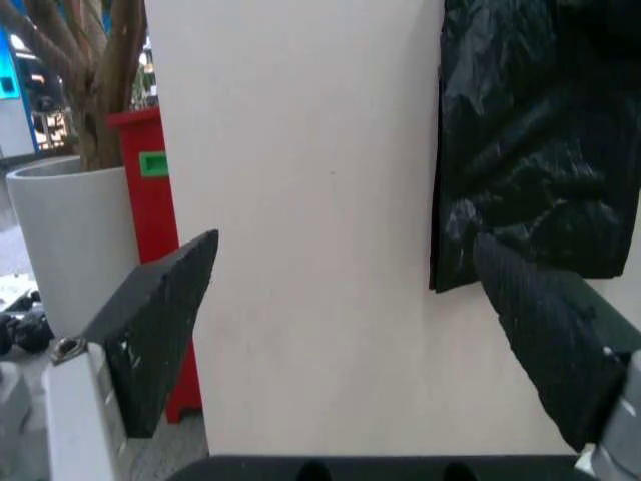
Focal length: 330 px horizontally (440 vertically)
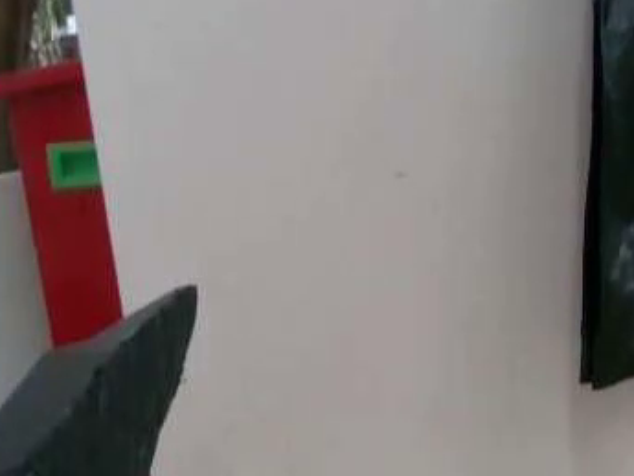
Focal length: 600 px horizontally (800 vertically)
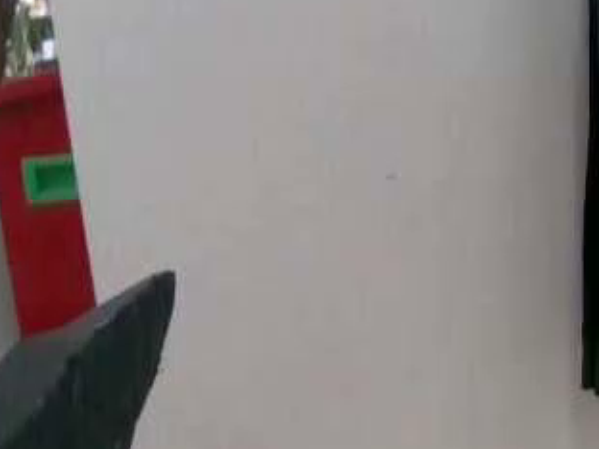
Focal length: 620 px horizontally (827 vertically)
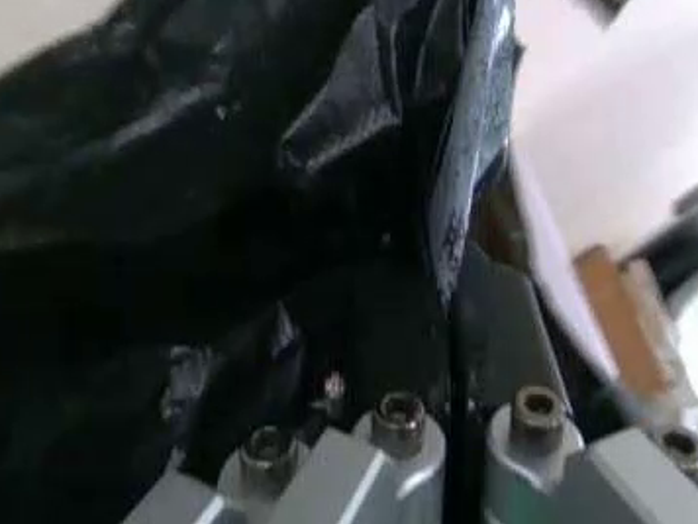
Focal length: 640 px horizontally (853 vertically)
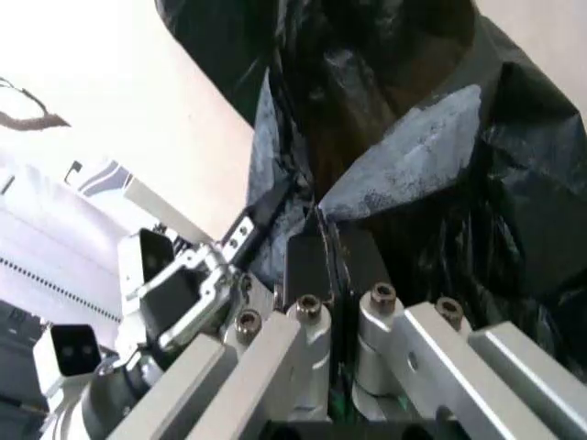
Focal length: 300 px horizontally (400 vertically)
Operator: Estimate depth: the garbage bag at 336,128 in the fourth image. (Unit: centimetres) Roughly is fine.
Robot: 13 centimeters
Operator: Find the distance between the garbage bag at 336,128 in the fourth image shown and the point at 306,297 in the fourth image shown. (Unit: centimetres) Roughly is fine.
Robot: 3 centimeters
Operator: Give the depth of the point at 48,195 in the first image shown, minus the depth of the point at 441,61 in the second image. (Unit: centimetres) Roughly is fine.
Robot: 21 centimeters
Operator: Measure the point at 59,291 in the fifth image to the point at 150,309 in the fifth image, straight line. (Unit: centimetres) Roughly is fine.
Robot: 127 centimeters
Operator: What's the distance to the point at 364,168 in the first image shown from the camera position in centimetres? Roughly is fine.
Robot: 52 centimeters
